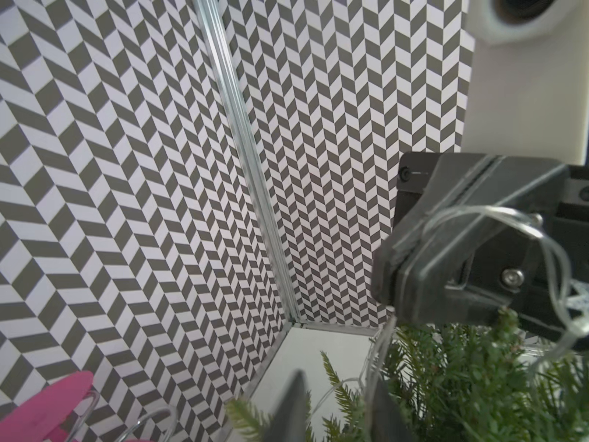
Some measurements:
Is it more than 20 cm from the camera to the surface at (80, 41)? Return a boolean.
True
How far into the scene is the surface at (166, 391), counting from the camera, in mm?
I'd estimate 420 mm.
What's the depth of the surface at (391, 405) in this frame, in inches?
Estimated at 2.7 in.
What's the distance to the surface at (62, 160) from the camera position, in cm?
I'd estimate 30.5 cm.
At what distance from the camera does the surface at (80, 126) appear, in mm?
Depth: 319 mm.
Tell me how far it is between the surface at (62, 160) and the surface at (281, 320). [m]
That's roughly 0.613 m.
